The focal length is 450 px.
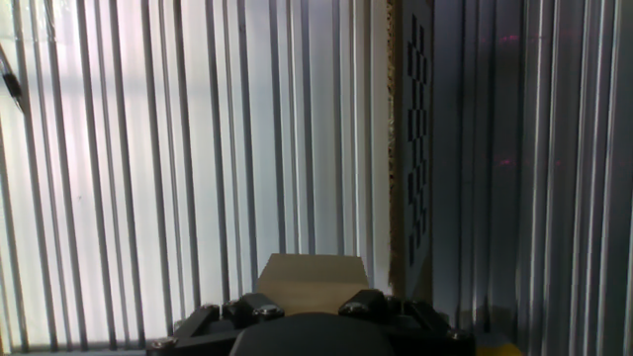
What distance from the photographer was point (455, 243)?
61.0 cm

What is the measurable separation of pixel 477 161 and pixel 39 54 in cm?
57.7

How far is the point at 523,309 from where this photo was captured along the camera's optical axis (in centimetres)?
62.5

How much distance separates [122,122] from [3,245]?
232mm

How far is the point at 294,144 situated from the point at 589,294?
1.506ft

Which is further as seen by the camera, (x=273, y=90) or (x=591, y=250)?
(x=591, y=250)

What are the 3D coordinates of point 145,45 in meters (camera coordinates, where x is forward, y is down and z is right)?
(0.565, -0.161, -0.218)

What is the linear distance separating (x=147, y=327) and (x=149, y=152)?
24.1 centimetres

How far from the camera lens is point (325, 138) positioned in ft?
1.92

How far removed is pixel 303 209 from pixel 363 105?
159 millimetres

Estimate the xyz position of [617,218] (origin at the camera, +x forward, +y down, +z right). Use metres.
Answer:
(0.609, 0.060, 0.405)

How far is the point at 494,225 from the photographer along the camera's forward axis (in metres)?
0.61

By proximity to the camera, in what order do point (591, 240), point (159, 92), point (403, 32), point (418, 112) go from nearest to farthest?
point (403, 32)
point (418, 112)
point (159, 92)
point (591, 240)

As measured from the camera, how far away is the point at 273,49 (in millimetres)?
569

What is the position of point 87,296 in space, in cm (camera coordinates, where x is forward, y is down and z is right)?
(60.7, 16.5, -31.3)

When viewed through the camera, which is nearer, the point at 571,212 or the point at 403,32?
the point at 403,32

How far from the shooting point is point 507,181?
1.967 feet

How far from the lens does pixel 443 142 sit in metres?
0.59

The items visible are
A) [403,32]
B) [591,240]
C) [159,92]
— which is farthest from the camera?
[591,240]

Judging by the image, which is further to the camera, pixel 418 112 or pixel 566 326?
pixel 566 326

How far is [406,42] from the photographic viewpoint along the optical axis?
0.37 m

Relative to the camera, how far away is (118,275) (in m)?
0.60

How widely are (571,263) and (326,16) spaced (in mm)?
469
